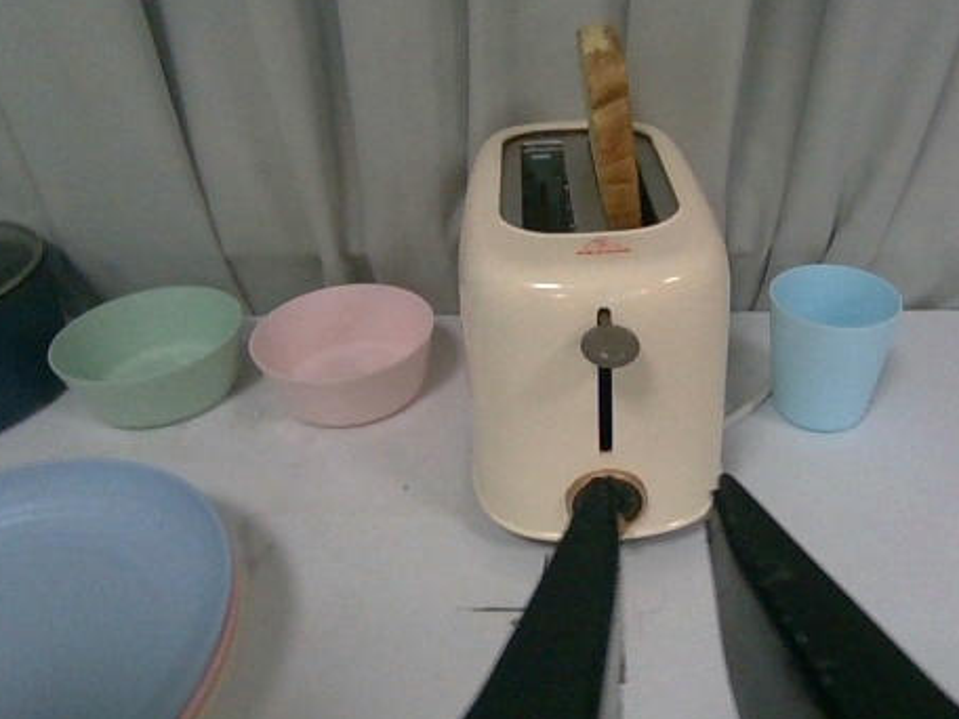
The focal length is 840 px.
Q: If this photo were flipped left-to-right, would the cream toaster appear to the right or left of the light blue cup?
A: Right
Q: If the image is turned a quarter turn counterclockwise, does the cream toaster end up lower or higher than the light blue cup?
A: Lower
